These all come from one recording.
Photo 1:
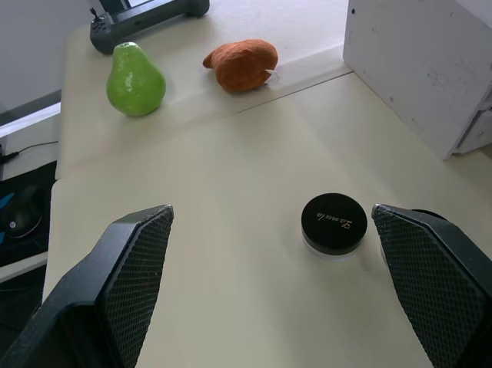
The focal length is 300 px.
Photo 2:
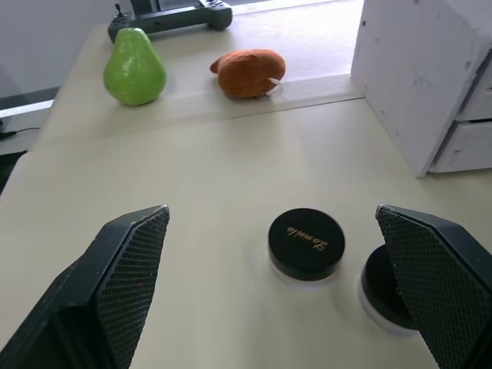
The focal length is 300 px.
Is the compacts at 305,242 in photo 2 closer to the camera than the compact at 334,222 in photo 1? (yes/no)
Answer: yes
